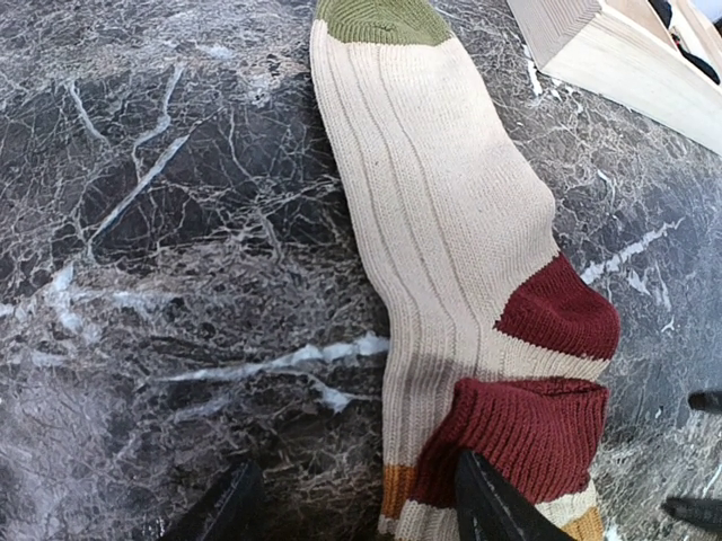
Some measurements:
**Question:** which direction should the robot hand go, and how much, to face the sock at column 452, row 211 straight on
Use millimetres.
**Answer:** Correction is 31 mm right and 55 mm up.

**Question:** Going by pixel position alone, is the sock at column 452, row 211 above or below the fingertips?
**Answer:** In the picture, the sock at column 452, row 211 is above the fingertips.

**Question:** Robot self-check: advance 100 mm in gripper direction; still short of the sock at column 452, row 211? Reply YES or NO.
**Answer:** NO

